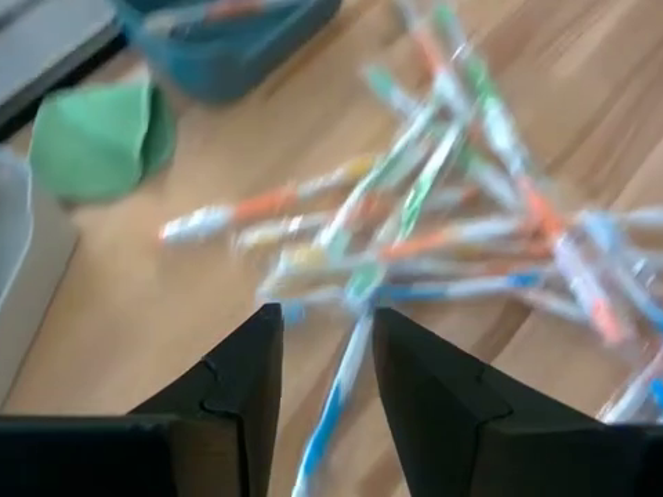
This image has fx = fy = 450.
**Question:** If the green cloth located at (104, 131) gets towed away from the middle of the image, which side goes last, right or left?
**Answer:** Right

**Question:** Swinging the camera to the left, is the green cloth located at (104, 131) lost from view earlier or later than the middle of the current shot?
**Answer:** Later

